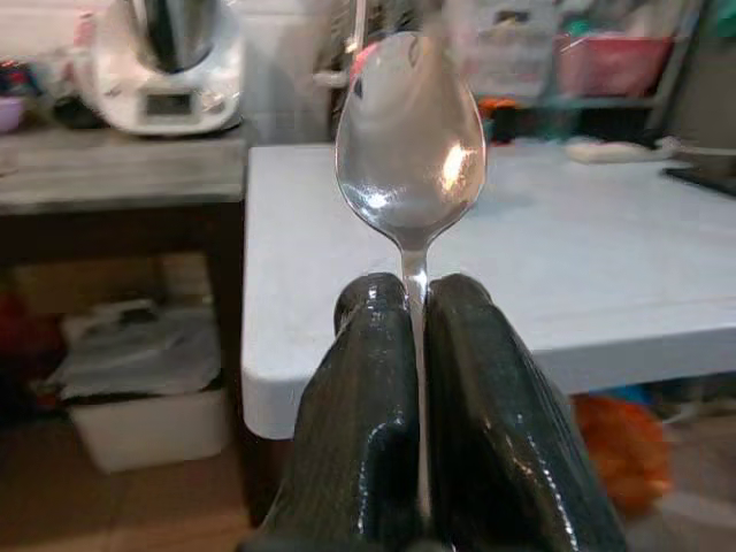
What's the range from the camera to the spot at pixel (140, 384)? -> I'd say 37.7 in.
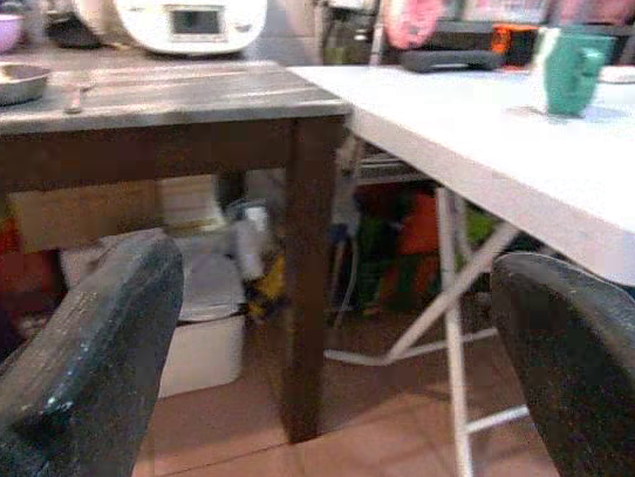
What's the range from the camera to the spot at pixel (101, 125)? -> I'd say 21.2 in.
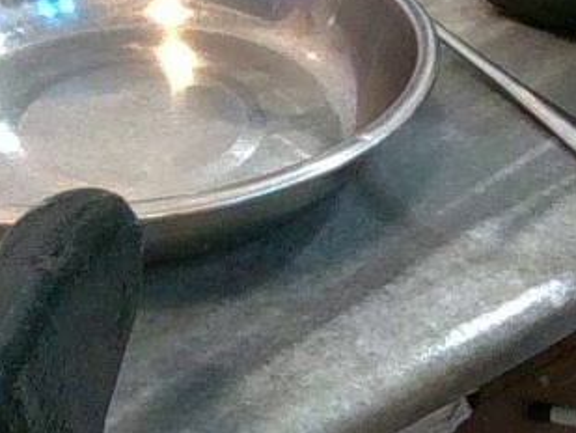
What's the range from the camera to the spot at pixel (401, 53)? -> I'd say 8.3 in.
